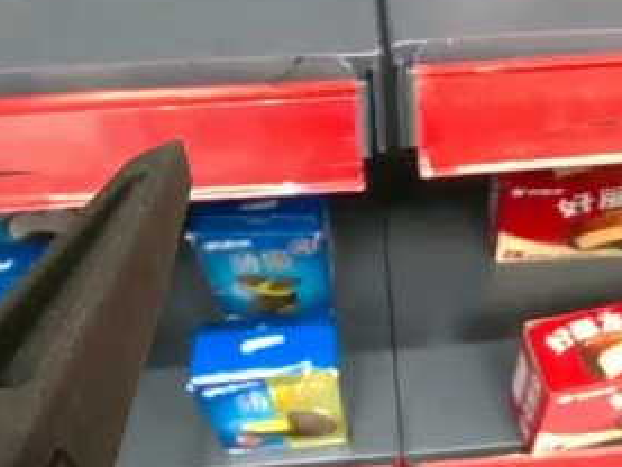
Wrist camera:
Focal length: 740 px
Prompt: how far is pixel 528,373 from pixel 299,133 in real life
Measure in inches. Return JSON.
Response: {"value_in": 13.5}

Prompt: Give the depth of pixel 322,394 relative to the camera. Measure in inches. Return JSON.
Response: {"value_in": 20.5}

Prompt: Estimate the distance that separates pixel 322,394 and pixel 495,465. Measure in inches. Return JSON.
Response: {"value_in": 6.4}

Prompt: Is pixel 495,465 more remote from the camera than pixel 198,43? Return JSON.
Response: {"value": true}

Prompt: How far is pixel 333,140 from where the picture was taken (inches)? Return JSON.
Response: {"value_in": 10.0}

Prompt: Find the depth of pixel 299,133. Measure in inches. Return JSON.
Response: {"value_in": 10.0}

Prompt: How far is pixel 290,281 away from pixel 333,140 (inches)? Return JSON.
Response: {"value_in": 13.9}

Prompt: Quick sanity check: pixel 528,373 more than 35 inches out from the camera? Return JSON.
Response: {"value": false}

